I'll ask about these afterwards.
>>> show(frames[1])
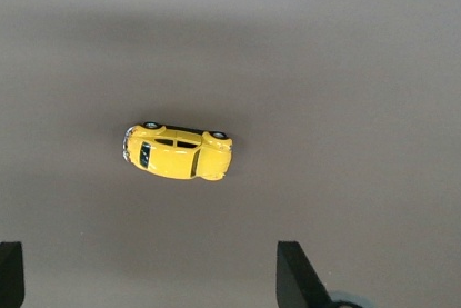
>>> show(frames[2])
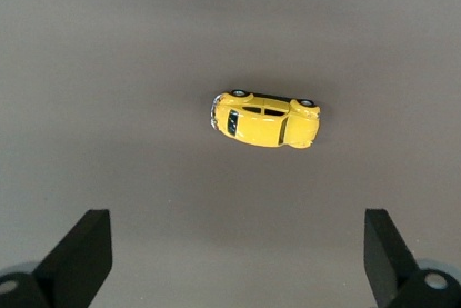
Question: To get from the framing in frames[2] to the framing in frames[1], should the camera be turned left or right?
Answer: right

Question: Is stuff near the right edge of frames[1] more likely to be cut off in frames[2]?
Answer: yes

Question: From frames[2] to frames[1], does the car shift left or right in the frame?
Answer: left

